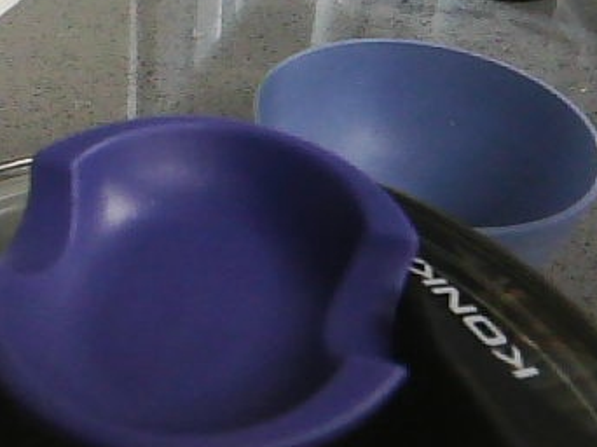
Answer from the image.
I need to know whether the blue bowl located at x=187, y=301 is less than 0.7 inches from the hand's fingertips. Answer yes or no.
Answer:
Yes.
